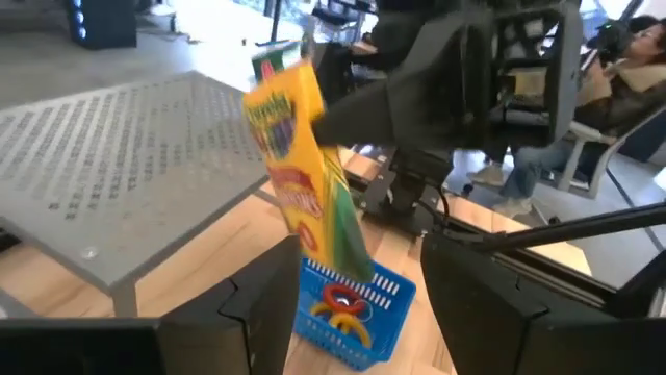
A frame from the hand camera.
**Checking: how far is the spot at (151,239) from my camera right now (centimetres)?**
Approximately 23 centimetres

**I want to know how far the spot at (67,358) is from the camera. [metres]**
Approximately 0.04 metres

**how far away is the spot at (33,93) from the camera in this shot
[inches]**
Approximately 86 inches

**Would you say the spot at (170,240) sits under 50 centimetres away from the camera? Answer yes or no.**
Yes

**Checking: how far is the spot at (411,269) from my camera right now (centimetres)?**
Approximately 50 centimetres

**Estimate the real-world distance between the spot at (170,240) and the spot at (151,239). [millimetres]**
Approximately 12 millimetres

